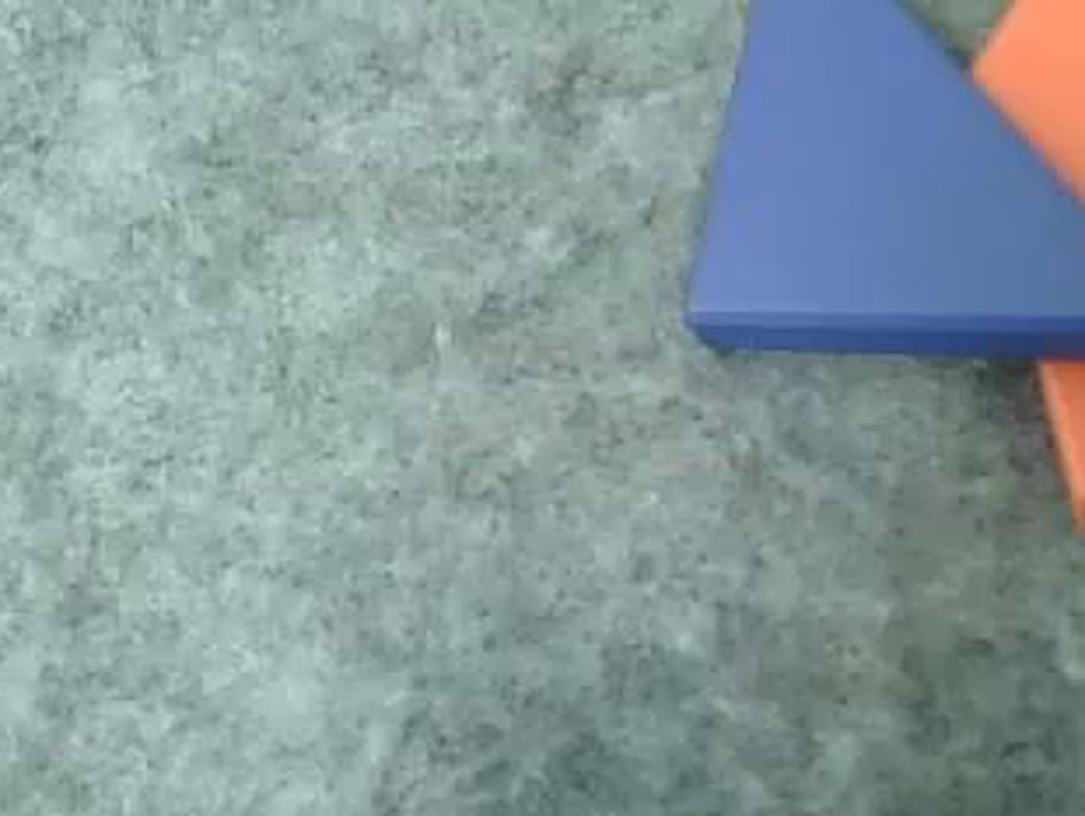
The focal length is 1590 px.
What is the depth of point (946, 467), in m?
0.15
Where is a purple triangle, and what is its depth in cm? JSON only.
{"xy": [908, 211], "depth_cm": 15.2}
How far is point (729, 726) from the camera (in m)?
0.15
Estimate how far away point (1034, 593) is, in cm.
15.0
